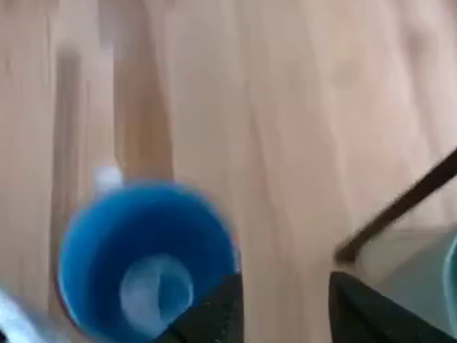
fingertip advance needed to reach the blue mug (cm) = 16.2
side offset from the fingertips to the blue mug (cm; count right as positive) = -7.7
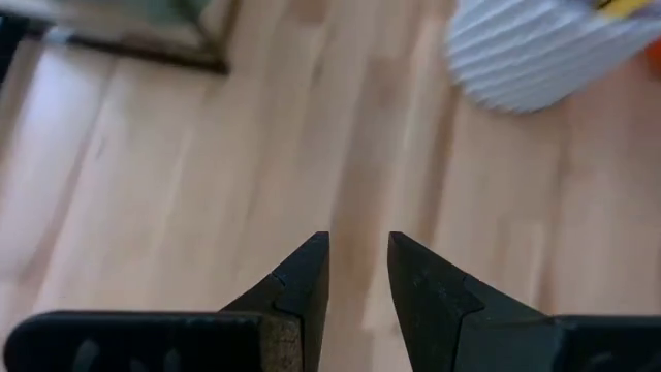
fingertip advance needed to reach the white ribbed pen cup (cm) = 12.3
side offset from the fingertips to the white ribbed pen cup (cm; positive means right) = +11.1
